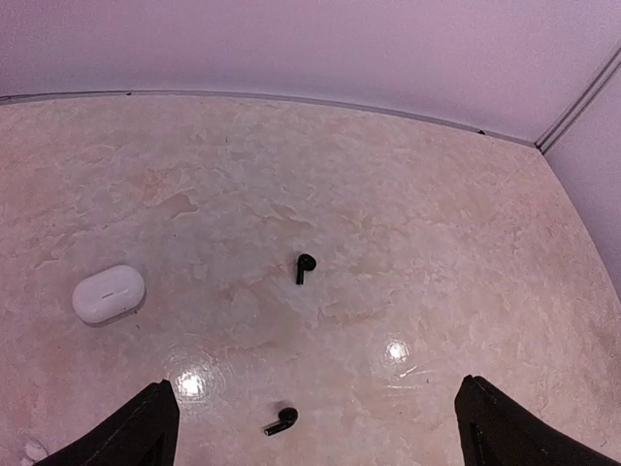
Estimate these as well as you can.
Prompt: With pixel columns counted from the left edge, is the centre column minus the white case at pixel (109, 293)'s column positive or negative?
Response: Positive.

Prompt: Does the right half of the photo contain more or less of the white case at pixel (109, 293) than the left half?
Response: Less.

